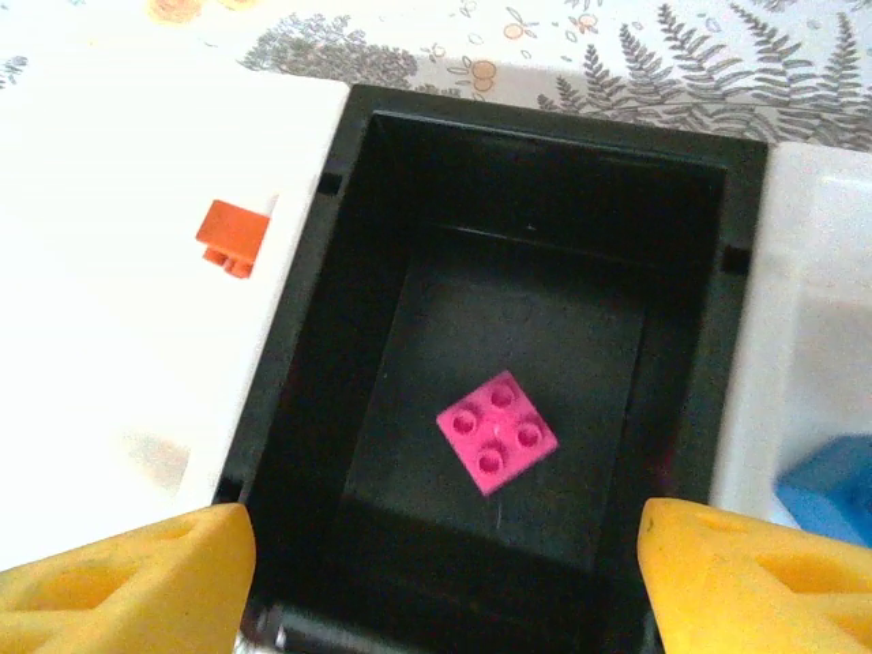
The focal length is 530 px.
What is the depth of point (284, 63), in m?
0.27
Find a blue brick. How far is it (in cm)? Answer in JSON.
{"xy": [831, 484], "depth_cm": 15.8}
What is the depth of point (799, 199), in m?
0.13
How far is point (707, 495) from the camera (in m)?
0.12
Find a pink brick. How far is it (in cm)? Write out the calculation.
Position in the image: (497, 429)
Endpoints: (471, 393), (522, 470)
Apparent span = √((522 - 471)² + (470 - 393)²) = 92 px
True span ≈ 3.4 cm
Depth = focal length · true span / apparent span = 530 · 3.4 / 92 = 19.6 cm
